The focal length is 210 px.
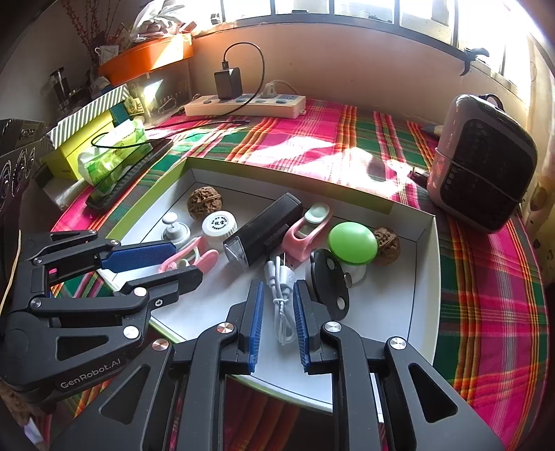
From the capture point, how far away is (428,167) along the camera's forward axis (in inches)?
9.45

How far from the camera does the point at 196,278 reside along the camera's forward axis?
0.131 m

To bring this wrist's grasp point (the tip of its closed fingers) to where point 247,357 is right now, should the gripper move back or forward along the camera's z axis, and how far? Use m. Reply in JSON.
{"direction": "back", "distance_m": 0.061}

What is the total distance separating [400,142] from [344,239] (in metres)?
0.269

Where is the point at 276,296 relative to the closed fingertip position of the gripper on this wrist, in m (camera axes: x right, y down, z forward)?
(-0.001, 0.004, 0.002)

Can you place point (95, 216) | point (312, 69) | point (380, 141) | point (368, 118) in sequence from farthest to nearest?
point (312, 69) > point (368, 118) > point (380, 141) > point (95, 216)

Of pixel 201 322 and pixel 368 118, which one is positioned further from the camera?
pixel 368 118

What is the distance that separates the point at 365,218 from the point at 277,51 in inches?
18.26

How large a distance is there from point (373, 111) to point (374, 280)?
0.401 m

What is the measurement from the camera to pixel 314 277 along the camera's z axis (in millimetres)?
115

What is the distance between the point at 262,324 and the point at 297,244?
5.9 centimetres

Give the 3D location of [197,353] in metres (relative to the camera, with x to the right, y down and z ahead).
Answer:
(-0.028, 0.042, 0.063)

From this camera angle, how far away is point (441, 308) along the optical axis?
0.123m

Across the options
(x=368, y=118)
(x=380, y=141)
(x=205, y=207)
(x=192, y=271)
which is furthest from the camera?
(x=368, y=118)

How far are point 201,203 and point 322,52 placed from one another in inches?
17.31

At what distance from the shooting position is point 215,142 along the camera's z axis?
29.0 cm

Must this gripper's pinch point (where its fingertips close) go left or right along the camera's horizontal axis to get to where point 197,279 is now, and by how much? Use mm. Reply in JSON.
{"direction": "left", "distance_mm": 53}

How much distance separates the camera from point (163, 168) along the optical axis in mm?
258

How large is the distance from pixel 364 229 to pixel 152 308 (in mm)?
137

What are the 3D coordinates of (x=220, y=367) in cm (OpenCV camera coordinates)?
(-1.9, 4.7, 6.2)

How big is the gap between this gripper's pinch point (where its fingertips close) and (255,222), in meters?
0.050

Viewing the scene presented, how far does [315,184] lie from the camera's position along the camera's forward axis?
167 mm

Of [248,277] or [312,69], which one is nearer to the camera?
[248,277]

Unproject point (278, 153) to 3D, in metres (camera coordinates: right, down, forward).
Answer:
(0.003, -0.098, 0.254)

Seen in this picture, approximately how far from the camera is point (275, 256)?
0.509 feet

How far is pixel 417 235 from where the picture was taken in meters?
0.154

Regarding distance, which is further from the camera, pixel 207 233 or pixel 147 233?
pixel 147 233
